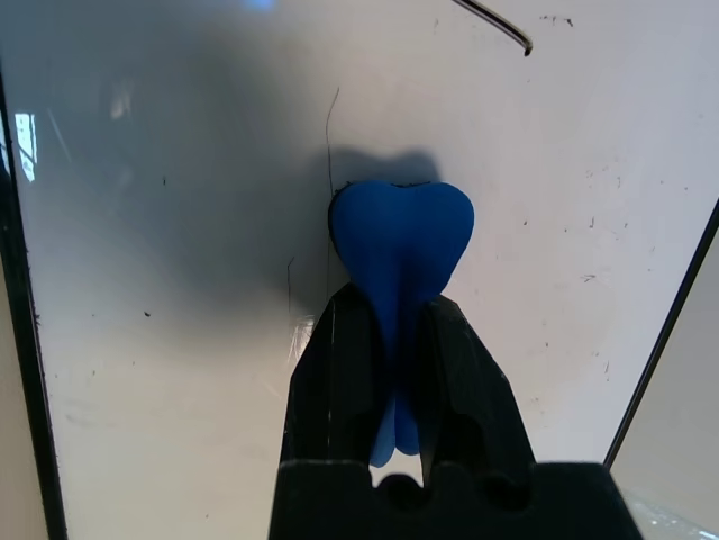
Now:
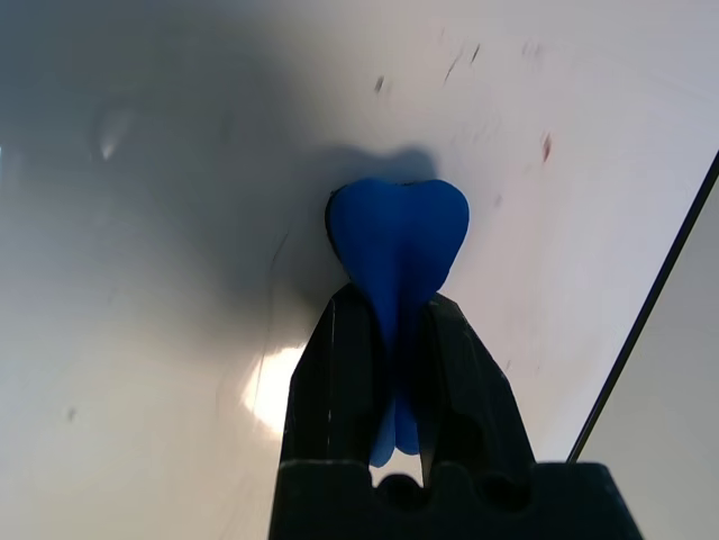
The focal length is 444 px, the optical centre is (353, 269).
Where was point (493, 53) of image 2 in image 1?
out of view
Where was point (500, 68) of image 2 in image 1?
out of view
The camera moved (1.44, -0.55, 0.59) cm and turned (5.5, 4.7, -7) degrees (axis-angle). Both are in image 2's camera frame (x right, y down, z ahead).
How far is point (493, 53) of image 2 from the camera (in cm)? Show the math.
Same point in image 1: out of view, so can't triangulate
Depth ≈ 11.3 cm
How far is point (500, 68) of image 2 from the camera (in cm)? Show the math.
Same point in image 1: out of view, so can't triangulate
Depth ≈ 11.4 cm
